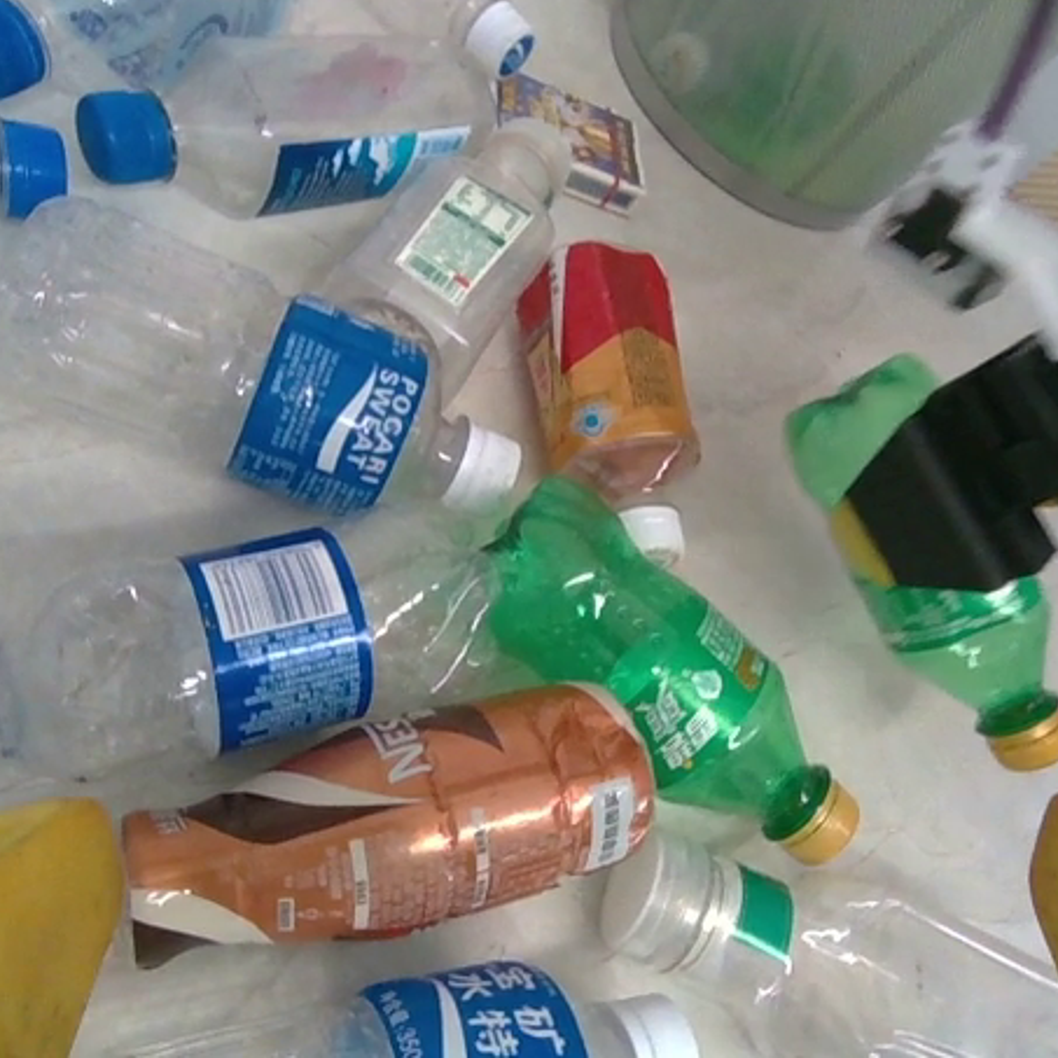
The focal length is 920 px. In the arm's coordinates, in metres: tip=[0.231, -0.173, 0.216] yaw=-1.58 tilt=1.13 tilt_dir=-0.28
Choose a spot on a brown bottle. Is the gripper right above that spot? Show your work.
Brown bottle: at (393, 825)
Going straight down, the gripper lands at: (194, 1016)
Gap right in the image ≈ 0.029 m
Gap up in the image ≈ 0.039 m
Image right, in the arm's axes = (cos(yaw), sin(yaw)) = (cos(-1.58), sin(-1.58)) = (-0.009, -1.000)
Image up, in the arm's axes = (-sin(yaw), cos(yaw)) = (1.000, -0.009)
Move = gap right · image right + gap up · image up = 0.029 · (-0.009, -1.000) + 0.039 · (1.000, -0.009) = (0.039, -0.029) m
Target = tip + move = (0.231, -0.173) + (0.039, -0.029) = (0.270, -0.202) m
Distance to move = √(0.039² + (-0.029)²) = 0.049 m
Lined up (within 0.02 m)? 0.049 ≥ 0.02, so no
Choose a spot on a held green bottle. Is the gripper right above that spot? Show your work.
Held green bottle: at (975, 643)
Going straight down, the gripper lands at: (194, 1016)
Gap right in the image ≈ 0.227 m
Gap up in the image ≈ 0.119 m
Image right, in the arm's axes = (cos(yaw), sin(yaw)) = (cos(-1.58), sin(-1.58)) = (-0.009, -1.000)
Image up, in the arm's axes = (-sin(yaw), cos(yaw)) = (1.000, -0.009)
Move = gap right · image right + gap up · image up = 0.227 · (-0.009, -1.000) + 0.119 · (1.000, -0.009) = (0.117, -0.228) m
Target = tip + move = (0.231, -0.173) + (0.117, -0.228) = (0.348, -0.401) m
Distance to move = √(0.117² + (-0.228)²) = 0.256 m
Lined up (within 0.02 m)? 0.256 ≥ 0.02, so no
